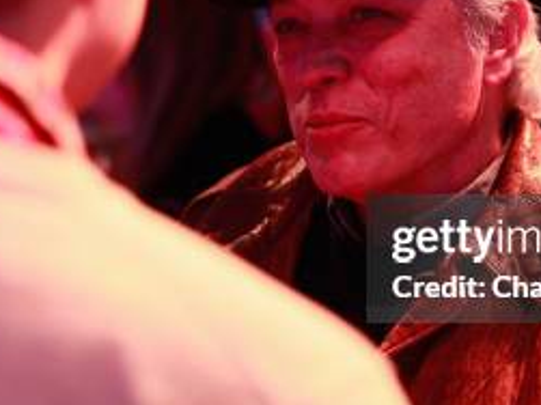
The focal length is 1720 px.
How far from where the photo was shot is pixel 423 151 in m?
1.84

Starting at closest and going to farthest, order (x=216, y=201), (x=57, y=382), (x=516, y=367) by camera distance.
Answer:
(x=57, y=382) < (x=516, y=367) < (x=216, y=201)

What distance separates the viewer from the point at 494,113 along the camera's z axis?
1908 mm

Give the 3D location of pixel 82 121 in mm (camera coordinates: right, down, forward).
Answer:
(-402, -173, 3675)

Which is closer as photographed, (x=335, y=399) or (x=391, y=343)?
(x=335, y=399)

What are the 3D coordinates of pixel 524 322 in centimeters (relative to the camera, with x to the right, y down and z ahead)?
(25, 12, 171)

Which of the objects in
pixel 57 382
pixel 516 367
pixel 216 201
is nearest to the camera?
pixel 57 382

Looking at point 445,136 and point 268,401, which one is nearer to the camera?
point 268,401

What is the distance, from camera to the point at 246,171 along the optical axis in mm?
2044

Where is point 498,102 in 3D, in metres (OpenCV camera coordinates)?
(0.26, -0.11, 1.92)

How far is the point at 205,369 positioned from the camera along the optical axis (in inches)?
30.9

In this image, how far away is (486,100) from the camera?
1.89 meters

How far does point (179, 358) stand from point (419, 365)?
3.15 feet

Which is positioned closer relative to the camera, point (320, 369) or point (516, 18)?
point (320, 369)

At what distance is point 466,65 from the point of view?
186 centimetres

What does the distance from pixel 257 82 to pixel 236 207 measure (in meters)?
0.99

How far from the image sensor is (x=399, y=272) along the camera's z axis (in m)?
1.83

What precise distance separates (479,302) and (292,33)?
39 centimetres

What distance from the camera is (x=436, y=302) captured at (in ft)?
5.69

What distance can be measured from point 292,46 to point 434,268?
1.02 ft

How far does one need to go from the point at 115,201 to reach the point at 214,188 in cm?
121

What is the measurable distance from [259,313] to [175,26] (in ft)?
7.51

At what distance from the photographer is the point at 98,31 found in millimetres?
904
